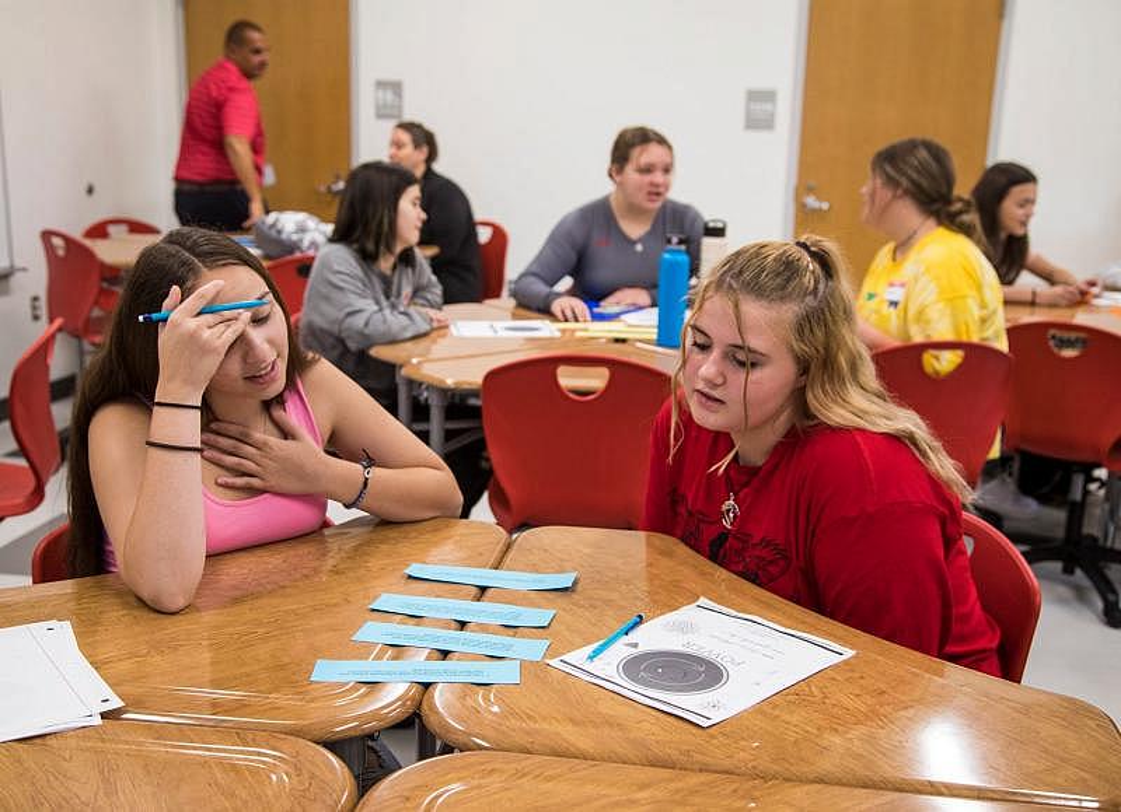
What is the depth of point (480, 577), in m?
1.471
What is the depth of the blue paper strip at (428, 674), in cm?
119.8
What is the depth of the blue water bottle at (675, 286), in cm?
294.1
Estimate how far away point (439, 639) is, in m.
1.274
